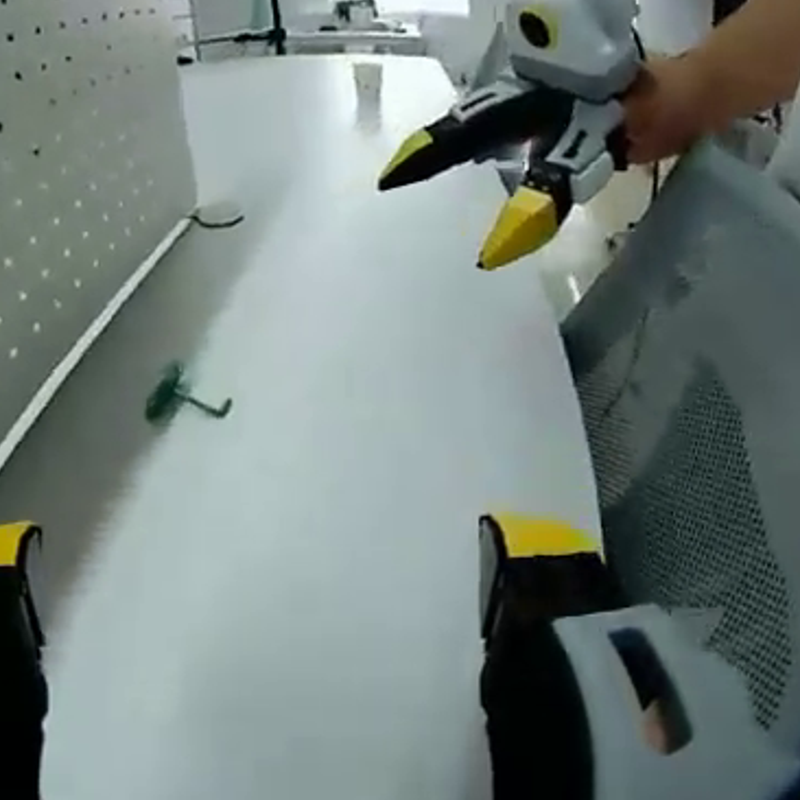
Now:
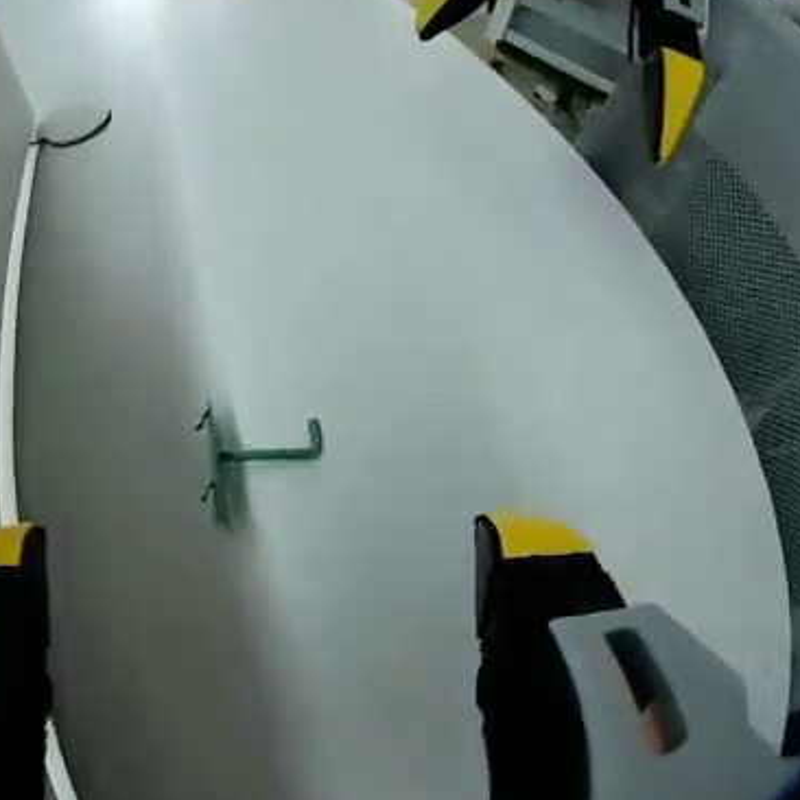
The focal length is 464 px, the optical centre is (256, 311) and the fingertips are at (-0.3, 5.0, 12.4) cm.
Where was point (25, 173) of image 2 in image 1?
[169, 234]
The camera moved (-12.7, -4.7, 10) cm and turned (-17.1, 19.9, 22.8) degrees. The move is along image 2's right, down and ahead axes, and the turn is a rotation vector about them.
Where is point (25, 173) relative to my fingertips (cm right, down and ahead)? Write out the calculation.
Same point in image 1: (169, 234)
Lens distortion: too large to triangulate
Estimated depth ≈ 26.4 cm
Right of the camera ≈ -15.0 cm
Down from the camera ≈ -8.9 cm
Offset = (right, down, depth) − fingertips = (-15.0, -8.9, 26.4) − (-0.3, 5.0, 12.4) = (-14.7, -13.9, 14.0) cm
Would the fingertips close on that exact spot? no
